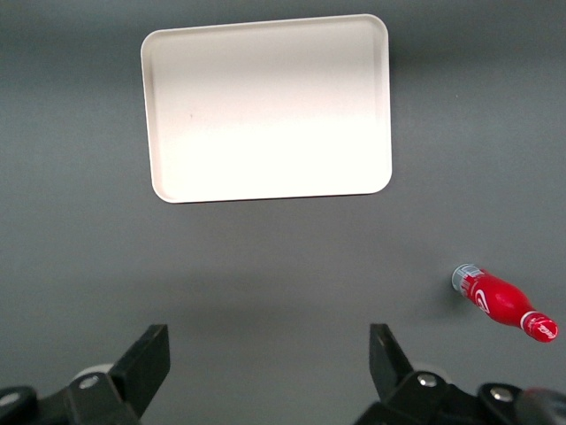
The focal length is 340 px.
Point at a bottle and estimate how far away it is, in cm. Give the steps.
Location: (504, 303)
Endpoints: (494, 320), (516, 287)
Size in the image = sqrt((516 - 494)^2 + (320 - 287)^2) = 40 px
Actual size ≈ 4.9 cm
Depth = focal length * actual size / size in the image = 340 * 4.9 / 40 = 41.7 cm
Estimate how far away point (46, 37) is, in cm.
52.8
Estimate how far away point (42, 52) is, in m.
0.531
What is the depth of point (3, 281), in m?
0.573
